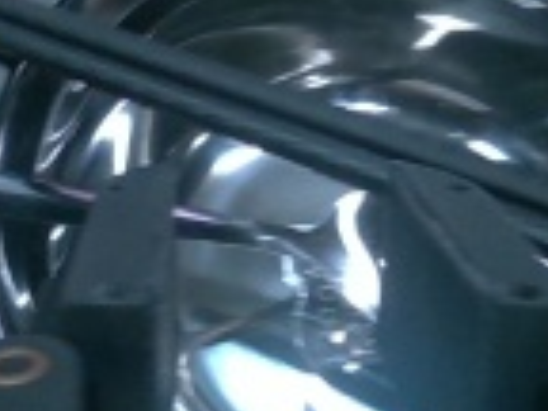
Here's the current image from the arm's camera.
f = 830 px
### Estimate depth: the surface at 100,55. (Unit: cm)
Close to 11.7 cm.

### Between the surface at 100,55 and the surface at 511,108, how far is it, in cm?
I get 8.5 cm.

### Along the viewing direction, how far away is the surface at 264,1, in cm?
Approximately 15.9 cm.

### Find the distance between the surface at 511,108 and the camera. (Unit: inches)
Somewhere near 6.5 in.

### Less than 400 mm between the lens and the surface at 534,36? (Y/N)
Y

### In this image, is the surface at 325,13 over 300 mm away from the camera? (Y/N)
N

